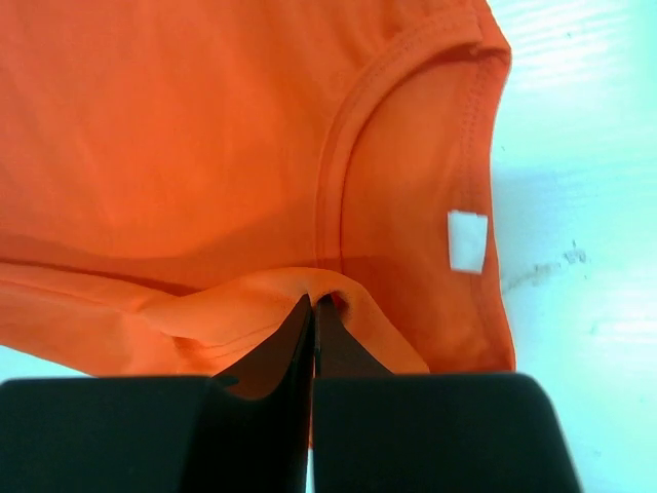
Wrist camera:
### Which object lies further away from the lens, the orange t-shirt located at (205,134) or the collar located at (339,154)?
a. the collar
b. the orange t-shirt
b. the orange t-shirt

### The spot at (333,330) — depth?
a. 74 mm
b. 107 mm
b. 107 mm

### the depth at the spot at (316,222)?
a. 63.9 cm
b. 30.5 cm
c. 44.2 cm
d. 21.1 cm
d. 21.1 cm

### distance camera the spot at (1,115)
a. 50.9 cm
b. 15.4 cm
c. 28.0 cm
c. 28.0 cm

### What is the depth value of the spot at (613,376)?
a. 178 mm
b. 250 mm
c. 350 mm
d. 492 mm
a. 178 mm

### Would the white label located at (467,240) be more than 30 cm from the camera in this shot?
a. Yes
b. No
b. No

